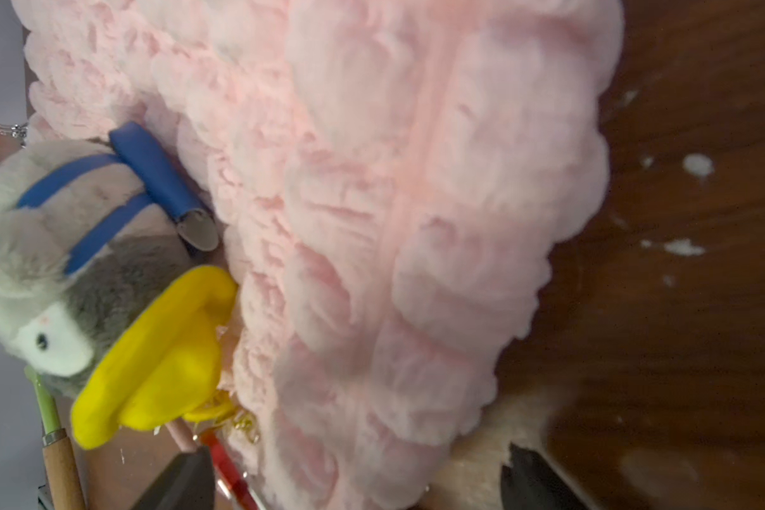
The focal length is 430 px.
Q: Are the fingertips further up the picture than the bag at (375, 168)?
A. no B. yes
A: A
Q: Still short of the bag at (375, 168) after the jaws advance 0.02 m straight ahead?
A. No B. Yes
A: A
